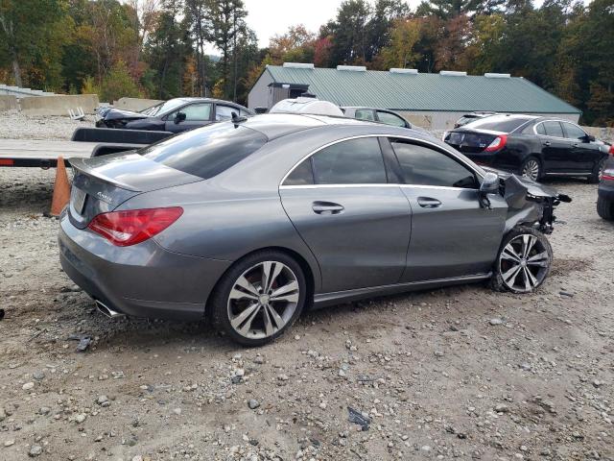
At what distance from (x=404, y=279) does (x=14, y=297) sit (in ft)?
10.6

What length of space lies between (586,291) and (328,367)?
331cm

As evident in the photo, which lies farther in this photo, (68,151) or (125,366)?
(68,151)

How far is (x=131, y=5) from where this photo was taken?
58.9 metres

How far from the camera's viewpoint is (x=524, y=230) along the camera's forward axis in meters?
4.93

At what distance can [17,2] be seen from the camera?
1692 inches

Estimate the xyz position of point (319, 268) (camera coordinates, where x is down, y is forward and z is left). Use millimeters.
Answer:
(276, 3736, -94)

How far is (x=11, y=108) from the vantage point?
22.1m

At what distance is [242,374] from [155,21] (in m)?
65.6

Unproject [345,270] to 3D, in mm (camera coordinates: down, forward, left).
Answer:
(302, 3883, -294)

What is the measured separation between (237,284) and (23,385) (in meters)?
1.40

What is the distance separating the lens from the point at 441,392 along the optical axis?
337 centimetres

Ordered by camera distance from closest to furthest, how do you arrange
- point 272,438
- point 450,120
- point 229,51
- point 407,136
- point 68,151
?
point 272,438
point 407,136
point 68,151
point 450,120
point 229,51

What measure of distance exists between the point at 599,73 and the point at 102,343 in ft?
194

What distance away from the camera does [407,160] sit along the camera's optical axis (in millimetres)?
4293

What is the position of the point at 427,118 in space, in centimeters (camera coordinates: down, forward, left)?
(-713, 3269, -768)

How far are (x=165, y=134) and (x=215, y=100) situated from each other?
364 cm

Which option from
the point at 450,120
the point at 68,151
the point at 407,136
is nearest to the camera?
the point at 407,136

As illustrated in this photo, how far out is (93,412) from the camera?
2877mm

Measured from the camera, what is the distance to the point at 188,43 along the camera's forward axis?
220 ft

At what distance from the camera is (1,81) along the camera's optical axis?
165ft

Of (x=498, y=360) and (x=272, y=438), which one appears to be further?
(x=498, y=360)

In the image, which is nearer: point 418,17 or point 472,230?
point 472,230
